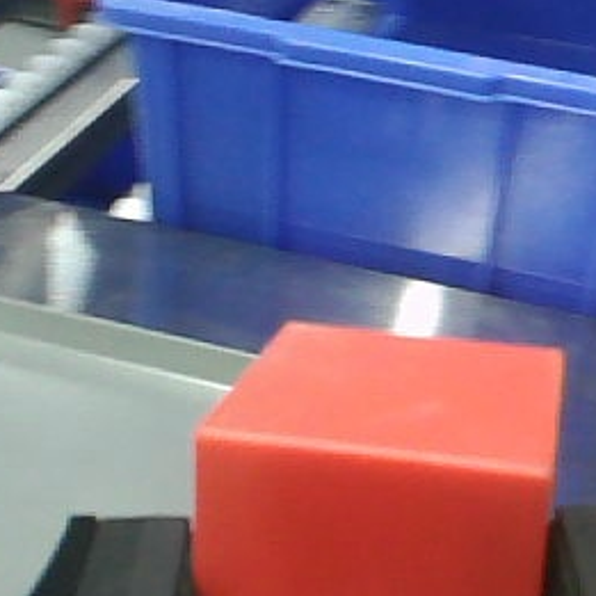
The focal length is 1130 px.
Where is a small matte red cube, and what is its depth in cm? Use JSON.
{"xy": [377, 464], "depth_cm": 10.6}
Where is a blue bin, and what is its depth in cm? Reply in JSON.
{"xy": [498, 138], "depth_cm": 60.2}
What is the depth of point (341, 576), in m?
0.11
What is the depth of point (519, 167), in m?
0.61
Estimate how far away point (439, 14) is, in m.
1.01
